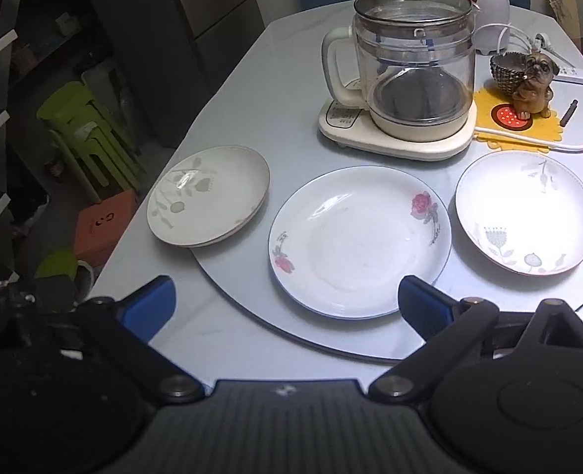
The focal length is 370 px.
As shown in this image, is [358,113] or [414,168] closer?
[414,168]

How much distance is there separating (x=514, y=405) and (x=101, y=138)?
1.789 m

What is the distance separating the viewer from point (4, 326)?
0.069 metres

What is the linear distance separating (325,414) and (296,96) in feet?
2.190

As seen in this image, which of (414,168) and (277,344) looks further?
(414,168)

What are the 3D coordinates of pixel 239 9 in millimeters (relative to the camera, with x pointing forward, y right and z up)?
(1496, -250, 1071)

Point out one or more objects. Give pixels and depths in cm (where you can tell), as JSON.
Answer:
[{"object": "rose plate", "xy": [358, 241], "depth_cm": 40.0}, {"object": "pale oval table", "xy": [262, 83], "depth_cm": 72.0}, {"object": "glass kettle", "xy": [415, 68]}, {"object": "leaf-patterned plate", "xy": [209, 202], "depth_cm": 52.6}, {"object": "flower-patterned dish", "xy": [527, 219], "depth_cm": 37.9}, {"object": "dog figurine", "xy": [534, 83], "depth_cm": 41.8}]

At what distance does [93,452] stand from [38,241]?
83.39 inches

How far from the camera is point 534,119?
0.467 metres

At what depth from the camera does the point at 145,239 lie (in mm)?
541

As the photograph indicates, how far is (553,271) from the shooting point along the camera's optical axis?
0.314m

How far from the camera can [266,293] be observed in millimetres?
415

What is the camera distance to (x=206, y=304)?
449 mm

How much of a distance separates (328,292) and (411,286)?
0.252 metres

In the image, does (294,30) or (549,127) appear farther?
(294,30)

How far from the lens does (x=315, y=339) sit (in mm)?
369

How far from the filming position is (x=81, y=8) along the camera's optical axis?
1.746 metres

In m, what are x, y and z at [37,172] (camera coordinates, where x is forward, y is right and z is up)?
(1.871, -1.580, 0.347)
